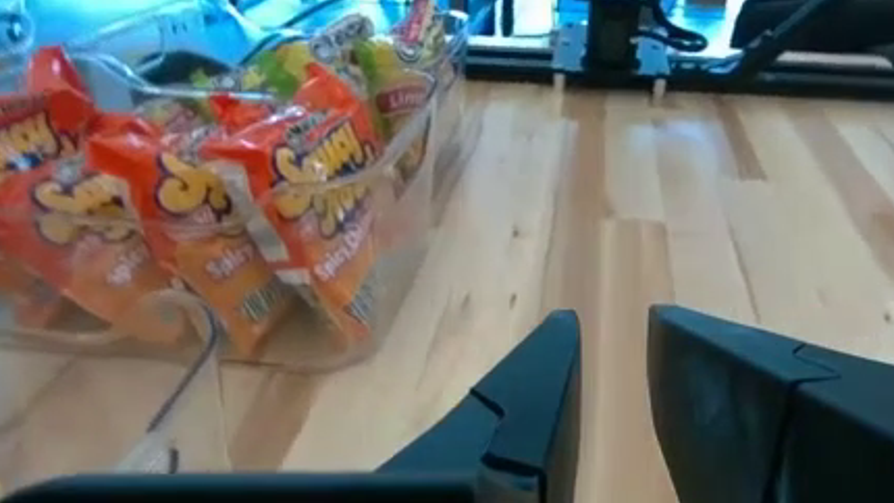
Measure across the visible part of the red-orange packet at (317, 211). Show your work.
Physical size ≈ 12.0 cm
Endpoints: (277, 115), (369, 334)
Apparent size = √((369 - 277)² + (334 - 115)²) = 238 px
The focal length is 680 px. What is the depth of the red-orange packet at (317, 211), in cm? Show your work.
Depth = focal length · physical size / apparent size = 680 · 12.0 / 238 = 34.3 cm
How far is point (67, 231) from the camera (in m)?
0.32
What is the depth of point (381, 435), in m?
0.30
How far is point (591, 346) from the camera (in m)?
0.36
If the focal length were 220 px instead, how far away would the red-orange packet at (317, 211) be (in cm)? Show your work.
Depth = focal length · physical size / apparent size = 220 · 12.0 / 238 = 11.1 cm
